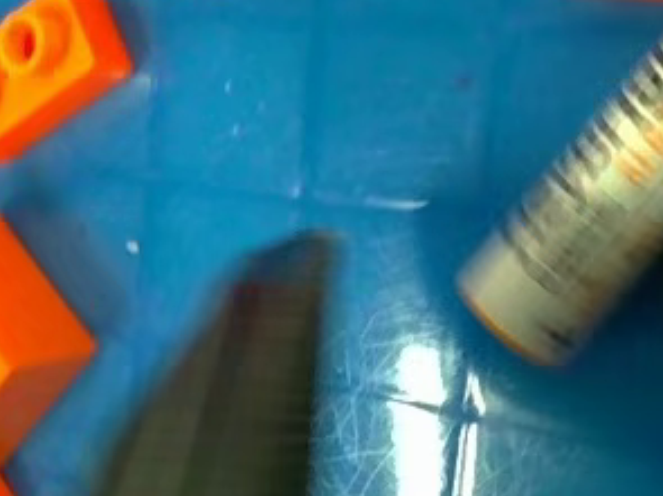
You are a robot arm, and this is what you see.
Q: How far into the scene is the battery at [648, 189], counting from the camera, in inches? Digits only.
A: 3.9
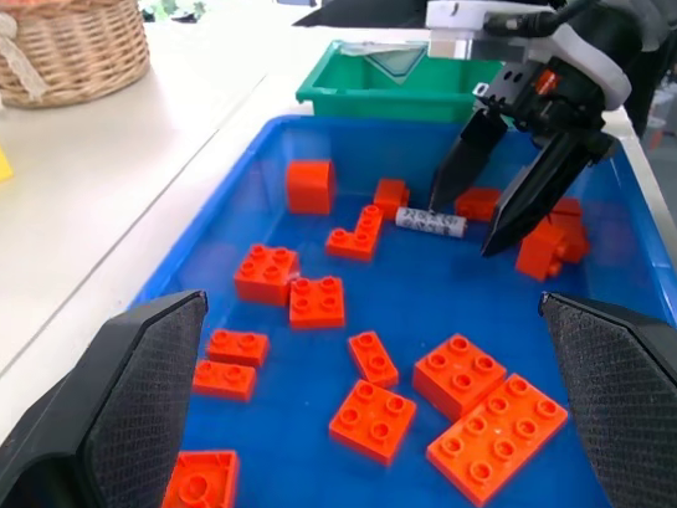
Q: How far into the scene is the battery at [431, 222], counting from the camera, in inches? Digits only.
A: 12.5
